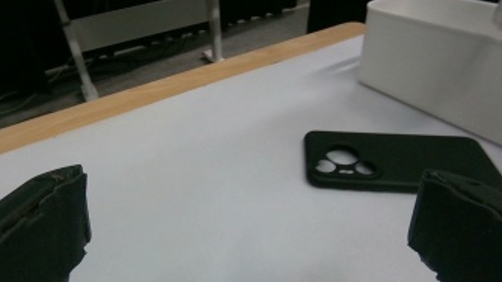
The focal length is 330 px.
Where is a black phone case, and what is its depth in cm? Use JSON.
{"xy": [395, 156], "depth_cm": 30.2}
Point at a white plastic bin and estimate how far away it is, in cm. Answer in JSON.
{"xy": [454, 65], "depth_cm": 31.8}
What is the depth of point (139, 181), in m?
0.313
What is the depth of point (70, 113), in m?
0.452
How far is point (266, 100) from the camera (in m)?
0.410
